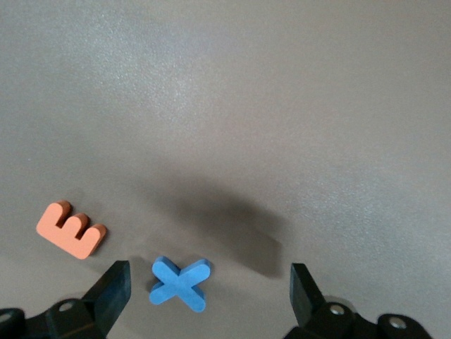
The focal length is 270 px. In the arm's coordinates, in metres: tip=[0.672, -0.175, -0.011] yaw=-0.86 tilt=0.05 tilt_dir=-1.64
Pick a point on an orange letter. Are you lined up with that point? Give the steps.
Orange letter: at (66, 234)
Spot straight below the gripper: (210, 276)
Error right in the image ≈ -0.076 m
Error up in the image ≈ 0.033 m
Image right, in the arm's axes = (cos(yaw), sin(yaw)) = (cos(-0.86), sin(-0.86)) = (0.652, -0.758)
Image up, in the arm's axes = (-sin(yaw), cos(yaw)) = (0.758, 0.652)
Move = error right × image right + error up × image up = -0.076 × (0.652, -0.758) + 0.033 × (0.758, 0.652) = (-0.025, 0.079) m
Goal = tip + move = (0.672, -0.175) + (-0.025, 0.079) = (0.647, -0.096) m
Length of the move = √((-0.025)² + 0.079²) = 0.083 m
Lined up (within 0.02 m)? 0.083 ≥ 0.02, so no
